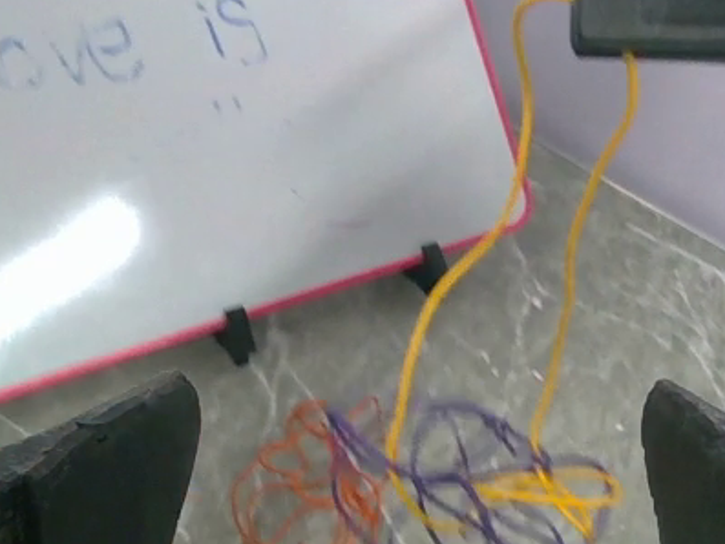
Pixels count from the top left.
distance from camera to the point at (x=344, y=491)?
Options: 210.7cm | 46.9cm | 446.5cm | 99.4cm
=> 46.9cm
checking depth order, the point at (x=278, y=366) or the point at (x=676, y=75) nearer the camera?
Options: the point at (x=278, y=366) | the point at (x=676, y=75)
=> the point at (x=278, y=366)
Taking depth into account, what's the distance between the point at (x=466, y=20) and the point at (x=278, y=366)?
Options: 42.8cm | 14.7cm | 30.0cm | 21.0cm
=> 30.0cm
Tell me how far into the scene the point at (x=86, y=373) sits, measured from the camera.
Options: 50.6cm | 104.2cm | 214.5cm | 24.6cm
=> 50.6cm
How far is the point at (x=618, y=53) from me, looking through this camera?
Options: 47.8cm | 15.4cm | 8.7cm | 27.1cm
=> 15.4cm
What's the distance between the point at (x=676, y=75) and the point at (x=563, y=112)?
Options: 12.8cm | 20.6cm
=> 12.8cm
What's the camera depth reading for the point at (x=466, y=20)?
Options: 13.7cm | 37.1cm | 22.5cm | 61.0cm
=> 61.0cm
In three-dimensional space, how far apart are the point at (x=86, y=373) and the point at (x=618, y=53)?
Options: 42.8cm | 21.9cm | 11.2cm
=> 42.8cm
